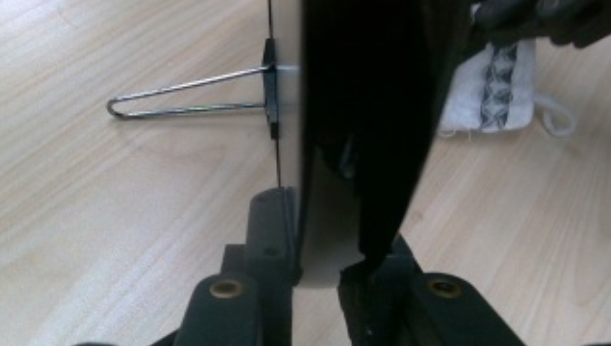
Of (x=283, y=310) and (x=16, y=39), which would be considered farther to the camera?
(x=16, y=39)

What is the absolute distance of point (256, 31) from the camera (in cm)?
22.6

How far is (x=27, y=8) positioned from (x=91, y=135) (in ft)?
0.265

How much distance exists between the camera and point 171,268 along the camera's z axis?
157 mm

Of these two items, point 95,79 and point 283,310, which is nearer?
point 283,310

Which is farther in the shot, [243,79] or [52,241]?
[243,79]

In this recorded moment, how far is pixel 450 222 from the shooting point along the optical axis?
7.85 inches

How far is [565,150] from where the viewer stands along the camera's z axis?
24.0 centimetres

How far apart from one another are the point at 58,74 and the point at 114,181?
0.062 metres

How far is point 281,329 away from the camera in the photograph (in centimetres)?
7.5

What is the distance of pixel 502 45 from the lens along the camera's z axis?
180 millimetres

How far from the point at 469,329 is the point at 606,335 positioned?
0.175 meters

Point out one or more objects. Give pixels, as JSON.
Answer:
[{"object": "wire clip", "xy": [191, 100]}]

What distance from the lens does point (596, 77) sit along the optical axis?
276 millimetres

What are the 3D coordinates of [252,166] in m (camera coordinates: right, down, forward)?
(-0.024, -0.003, 0.187)

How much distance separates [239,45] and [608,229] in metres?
0.210

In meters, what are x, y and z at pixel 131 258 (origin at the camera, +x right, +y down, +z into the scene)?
(-0.068, 0.033, 0.155)

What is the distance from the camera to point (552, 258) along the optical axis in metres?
0.204
